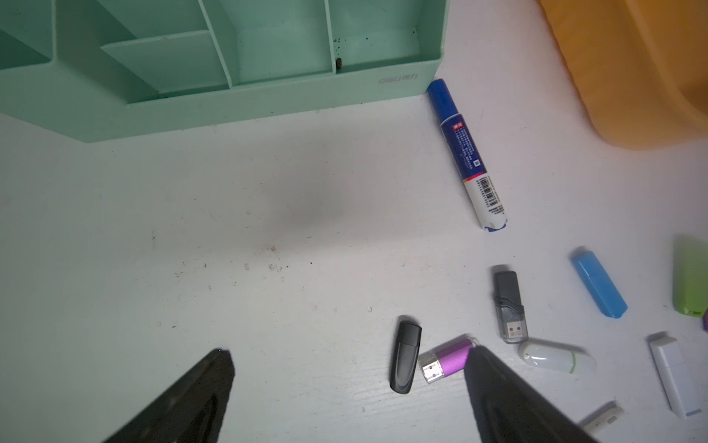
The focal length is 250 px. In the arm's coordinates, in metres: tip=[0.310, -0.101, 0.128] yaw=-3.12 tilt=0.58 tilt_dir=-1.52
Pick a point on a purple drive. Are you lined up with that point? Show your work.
Purple drive: pixel (446, 360)
Where the gripper would land: (354, 297)
Gap right in the picture ≈ 0.075 m
Gap up in the picture ≈ -0.047 m
Picture right, in the arm's axes = (cos(yaw), sin(yaw)) = (cos(-3.12), sin(-3.12)) = (-1.000, -0.022)
Picture up, in the arm's axes = (-sin(yaw), cos(yaw)) = (0.022, -1.000)
Move = gap right * picture right + gap up * picture up = 0.075 * (-1.000, -0.022) + (-0.047) * (0.022, -1.000) = (-0.076, 0.045) m
Target = tip + move = (0.310, -0.101) + (-0.076, 0.045) = (0.234, -0.056) m
Distance to move = sqrt((-0.076)^2 + 0.045^2) = 0.088 m
Lined up (within 0.02 m)? 0.088 >= 0.02, so no
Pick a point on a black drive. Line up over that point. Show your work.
Black drive: pixel (405, 356)
Where the gripper would land: (354, 297)
Gap right in the picture ≈ 0.041 m
Gap up in the picture ≈ -0.043 m
Picture right, in the arm's axes = (cos(yaw), sin(yaw)) = (cos(-3.12), sin(-3.12)) = (-1.000, -0.022)
Picture up, in the arm's axes = (-sin(yaw), cos(yaw)) = (0.022, -1.000)
Move = gap right * picture right + gap up * picture up = 0.041 * (-1.000, -0.022) + (-0.043) * (0.022, -1.000) = (-0.042, 0.042) m
Target = tip + move = (0.310, -0.101) + (-0.042, 0.042) = (0.268, -0.059) m
Distance to move = sqrt((-0.042)^2 + 0.042^2) = 0.059 m
Already lined up (within 0.02 m)? 0.059 >= 0.02, so no
